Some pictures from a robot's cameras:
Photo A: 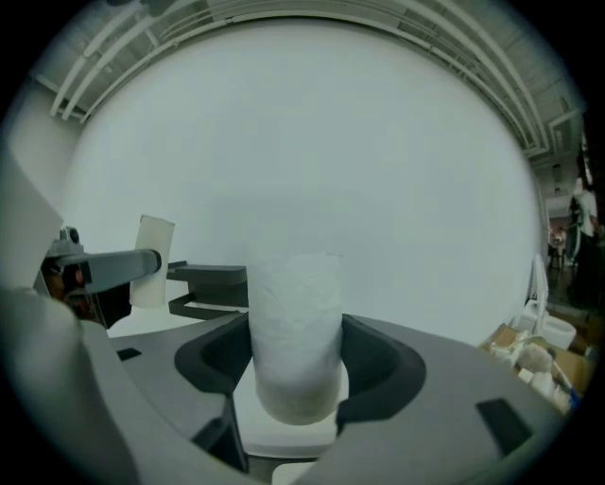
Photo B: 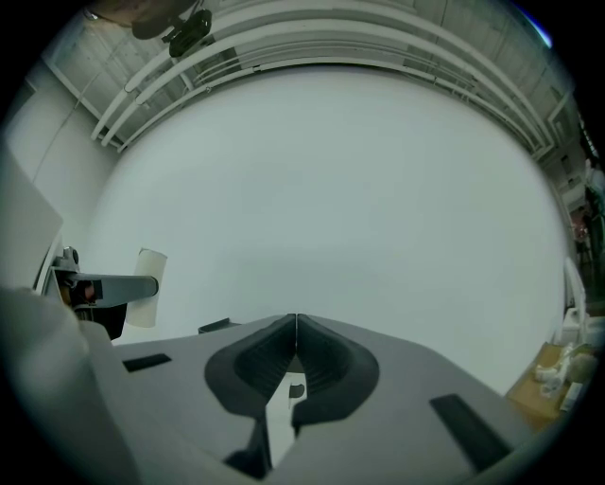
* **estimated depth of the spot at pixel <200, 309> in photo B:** 0.26m
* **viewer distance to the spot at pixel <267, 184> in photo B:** 0.32m
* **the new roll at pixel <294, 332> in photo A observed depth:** 0.07m
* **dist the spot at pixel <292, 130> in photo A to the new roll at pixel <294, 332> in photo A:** 0.37m
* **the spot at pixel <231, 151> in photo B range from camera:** 0.38m
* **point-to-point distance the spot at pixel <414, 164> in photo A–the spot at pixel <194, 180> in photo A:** 0.54m
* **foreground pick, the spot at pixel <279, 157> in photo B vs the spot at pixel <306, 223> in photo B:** the spot at pixel <306, 223> in photo B
